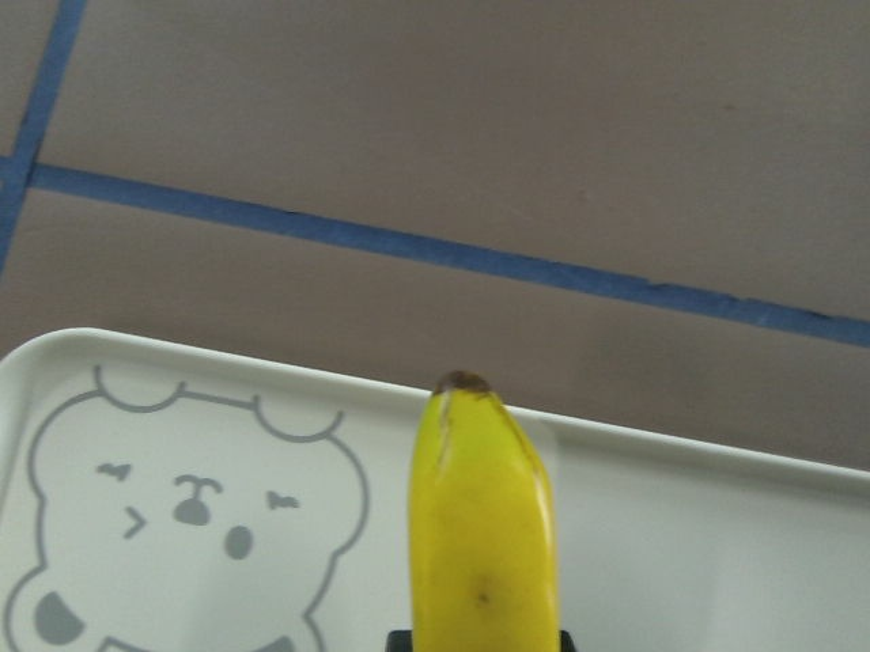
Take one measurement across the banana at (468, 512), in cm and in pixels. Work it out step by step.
True size ≈ 3.1 cm
Edges: (408, 515), (552, 510)
Size in the image = √((552 − 408)² + (515 − 510)²) = 144 px
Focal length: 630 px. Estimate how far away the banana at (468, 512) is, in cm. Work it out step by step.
Depth = focal length × true size ÷ size in the image = 630 × 3.1 ÷ 144 = 13.6 cm
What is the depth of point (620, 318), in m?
0.229
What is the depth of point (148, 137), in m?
0.235
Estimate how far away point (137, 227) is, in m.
0.229
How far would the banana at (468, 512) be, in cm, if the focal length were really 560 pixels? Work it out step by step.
Depth = focal length × true size ÷ size in the image = 560 × 3.1 ÷ 144 = 12.1 cm
